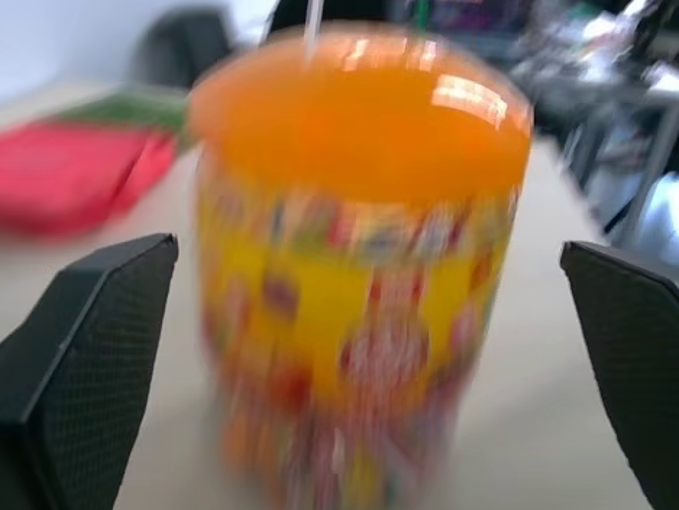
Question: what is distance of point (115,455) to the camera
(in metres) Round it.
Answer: Point (115,455) lies at roughly 0.07m from the camera.

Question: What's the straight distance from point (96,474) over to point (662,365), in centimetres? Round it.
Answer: Point (96,474) and point (662,365) are 7cm apart.

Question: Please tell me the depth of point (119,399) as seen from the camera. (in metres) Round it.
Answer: The distance from the camera to point (119,399) is 0.07m.

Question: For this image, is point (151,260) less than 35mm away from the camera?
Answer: no

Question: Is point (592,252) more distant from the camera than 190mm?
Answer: no

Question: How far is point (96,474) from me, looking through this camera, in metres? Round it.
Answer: Seen from the camera, point (96,474) lies at a depth of 0.07m.

